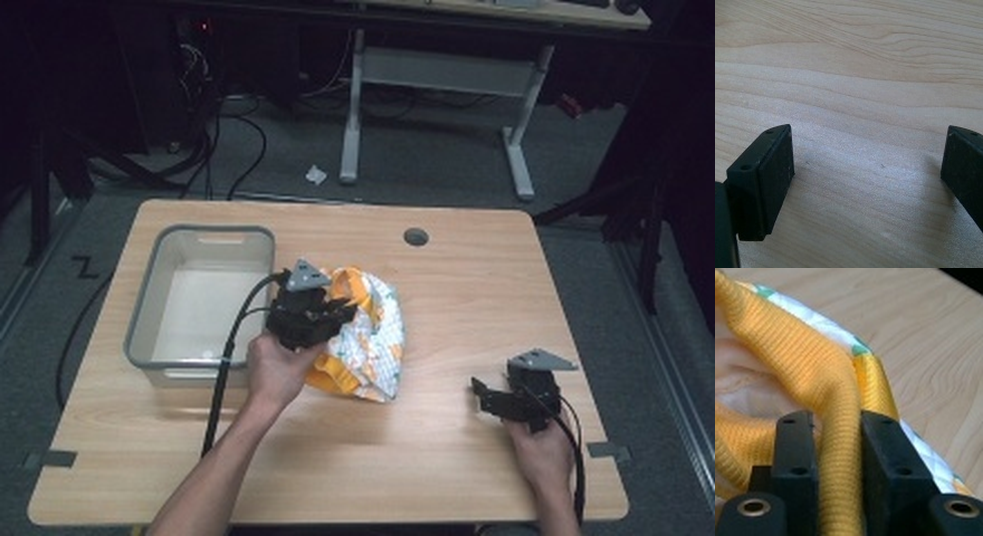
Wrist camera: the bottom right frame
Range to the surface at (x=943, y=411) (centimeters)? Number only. 32.9
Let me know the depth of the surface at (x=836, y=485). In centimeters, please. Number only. 8.9
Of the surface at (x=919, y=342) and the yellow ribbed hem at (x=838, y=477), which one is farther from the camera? surface at (x=919, y=342)
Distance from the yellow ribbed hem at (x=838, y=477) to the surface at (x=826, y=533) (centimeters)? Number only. 1.3
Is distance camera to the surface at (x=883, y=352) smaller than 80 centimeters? Yes.
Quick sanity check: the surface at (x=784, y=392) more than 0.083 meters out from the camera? Yes.
